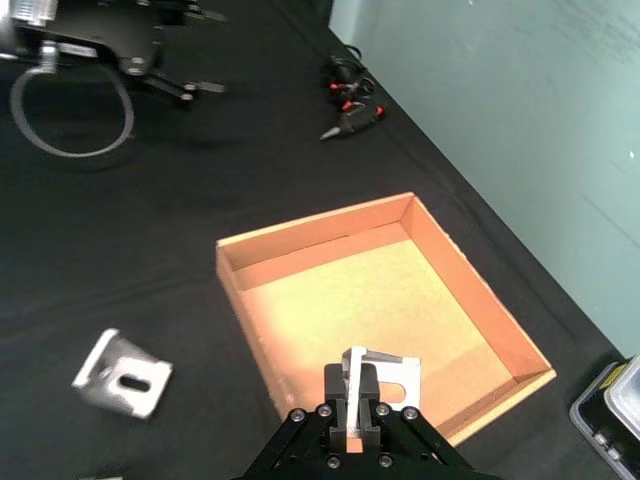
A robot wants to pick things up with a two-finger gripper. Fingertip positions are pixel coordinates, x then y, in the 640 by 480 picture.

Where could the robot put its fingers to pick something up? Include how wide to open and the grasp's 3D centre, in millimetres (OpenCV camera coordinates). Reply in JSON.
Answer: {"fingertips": [[441, 400], [479, 463]], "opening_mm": 47, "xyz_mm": [104, 140, 288]}

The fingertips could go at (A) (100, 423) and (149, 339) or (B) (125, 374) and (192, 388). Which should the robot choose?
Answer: A

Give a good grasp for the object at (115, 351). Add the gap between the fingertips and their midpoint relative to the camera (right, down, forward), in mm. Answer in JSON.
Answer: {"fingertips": [[99, 423], [141, 336]], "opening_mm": 58, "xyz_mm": [-127, 88, 252]}

